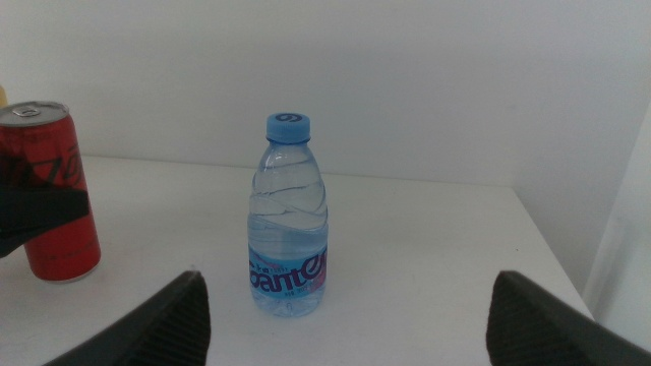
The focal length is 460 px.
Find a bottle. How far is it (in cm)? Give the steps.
Position in the image: (288, 207)
Opposite edges: (249, 215), (327, 215)
Span in the image = 327 - 249 = 78 px
Physical span ~ 5.9 cm
Distance from the camera = focal length * physical span / span in the image = 460 * 5.9 / 78 = 34.8 cm
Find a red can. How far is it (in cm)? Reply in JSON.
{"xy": [39, 146], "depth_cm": 34.0}
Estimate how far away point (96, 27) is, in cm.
59.9
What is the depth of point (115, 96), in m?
0.641
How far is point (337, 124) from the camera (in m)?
0.625
